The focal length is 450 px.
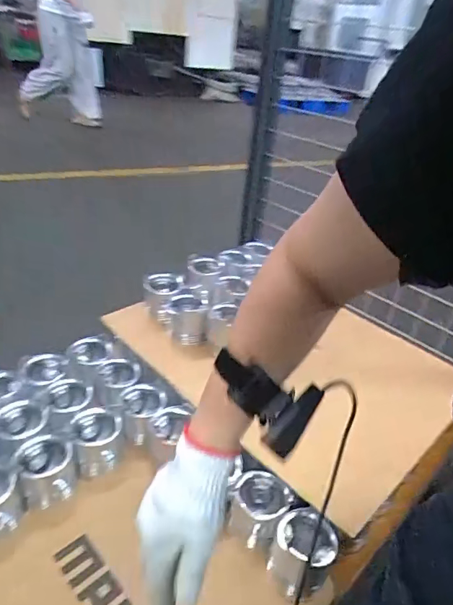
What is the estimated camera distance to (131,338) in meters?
0.95

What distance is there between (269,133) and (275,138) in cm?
2.5

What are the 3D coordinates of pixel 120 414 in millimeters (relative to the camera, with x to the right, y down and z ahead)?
(-178, 189, 752)

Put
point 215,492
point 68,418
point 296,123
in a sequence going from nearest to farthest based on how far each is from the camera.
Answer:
point 215,492 → point 68,418 → point 296,123

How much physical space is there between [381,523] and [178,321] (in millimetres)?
490

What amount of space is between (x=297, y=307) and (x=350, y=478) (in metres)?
0.40

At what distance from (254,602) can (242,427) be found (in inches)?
16.00

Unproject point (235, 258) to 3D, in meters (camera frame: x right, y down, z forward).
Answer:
(0.022, -0.110, 1.102)

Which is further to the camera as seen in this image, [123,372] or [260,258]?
[260,258]

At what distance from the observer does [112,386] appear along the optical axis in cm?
82.1

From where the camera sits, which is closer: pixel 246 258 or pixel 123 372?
pixel 123 372

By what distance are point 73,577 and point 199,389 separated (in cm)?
39.0

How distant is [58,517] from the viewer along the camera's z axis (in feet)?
2.29

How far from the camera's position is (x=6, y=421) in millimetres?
745

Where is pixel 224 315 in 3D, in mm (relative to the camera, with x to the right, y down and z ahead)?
(-4, 28, 921)

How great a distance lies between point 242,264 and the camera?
3.536 feet

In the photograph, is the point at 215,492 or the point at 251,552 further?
the point at 251,552

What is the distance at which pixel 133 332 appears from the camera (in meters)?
0.95

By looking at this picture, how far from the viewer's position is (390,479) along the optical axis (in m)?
0.66

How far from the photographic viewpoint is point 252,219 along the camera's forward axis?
3.961 feet

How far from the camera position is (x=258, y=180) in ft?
3.77

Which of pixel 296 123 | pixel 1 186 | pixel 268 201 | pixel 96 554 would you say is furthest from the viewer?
pixel 1 186

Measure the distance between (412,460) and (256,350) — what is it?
0.46 m
